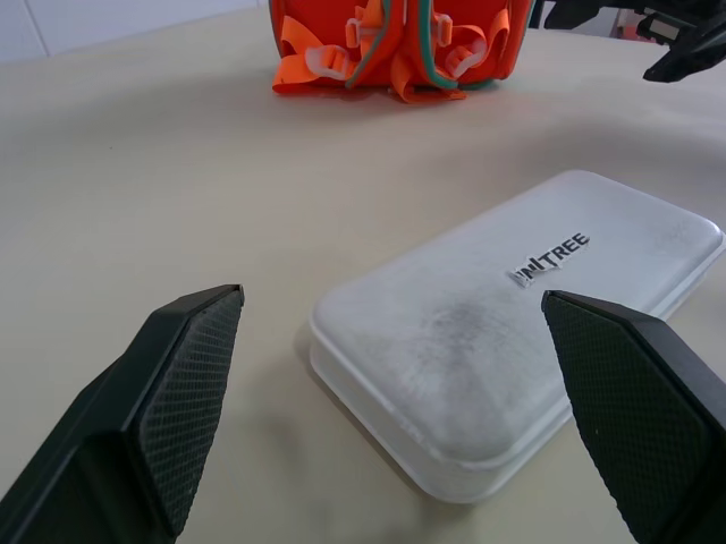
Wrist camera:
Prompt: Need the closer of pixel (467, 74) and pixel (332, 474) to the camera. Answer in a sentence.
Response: Of pixel (467, 74) and pixel (332, 474), the lower depth value goes to pixel (332, 474).

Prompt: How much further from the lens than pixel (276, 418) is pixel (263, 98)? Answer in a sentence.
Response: Relative to pixel (276, 418), pixel (263, 98) is further back by 0.239 meters.

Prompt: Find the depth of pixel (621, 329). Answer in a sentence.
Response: The photo places pixel (621, 329) at a depth of 0.075 meters.

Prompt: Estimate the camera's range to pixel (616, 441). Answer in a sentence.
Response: Seen from the camera, pixel (616, 441) lies at a depth of 0.073 meters.

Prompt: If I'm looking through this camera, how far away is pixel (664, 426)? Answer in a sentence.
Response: Pixel (664, 426) lies at roughly 0.063 meters from the camera.

